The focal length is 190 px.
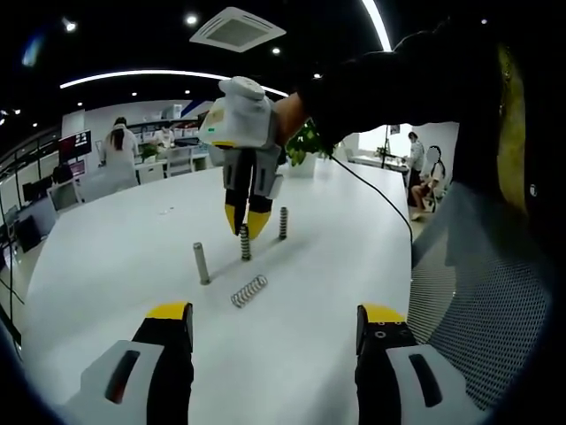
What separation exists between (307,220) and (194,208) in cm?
31.6

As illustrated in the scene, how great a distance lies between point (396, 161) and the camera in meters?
3.22

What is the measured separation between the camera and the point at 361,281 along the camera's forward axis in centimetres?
23.6

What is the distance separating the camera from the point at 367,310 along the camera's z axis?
95 mm

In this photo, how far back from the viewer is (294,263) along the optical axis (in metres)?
0.28

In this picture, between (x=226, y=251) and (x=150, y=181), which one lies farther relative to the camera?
(x=150, y=181)

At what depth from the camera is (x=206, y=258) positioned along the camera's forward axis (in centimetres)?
28.1

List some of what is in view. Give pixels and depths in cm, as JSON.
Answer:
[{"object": "spring", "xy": [245, 243], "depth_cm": 26.9}]

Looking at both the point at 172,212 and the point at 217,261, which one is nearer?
the point at 217,261

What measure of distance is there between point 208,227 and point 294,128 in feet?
0.91

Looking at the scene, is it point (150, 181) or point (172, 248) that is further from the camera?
point (150, 181)

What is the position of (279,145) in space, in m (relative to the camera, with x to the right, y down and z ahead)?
(0.000, -0.089, 0.216)

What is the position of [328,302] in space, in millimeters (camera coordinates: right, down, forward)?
(59, 101, 204)

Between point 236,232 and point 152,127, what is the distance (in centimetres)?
550.1

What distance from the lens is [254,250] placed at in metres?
0.31

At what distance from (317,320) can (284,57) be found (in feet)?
16.16

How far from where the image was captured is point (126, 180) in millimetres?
1005

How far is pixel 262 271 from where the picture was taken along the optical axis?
0.853ft
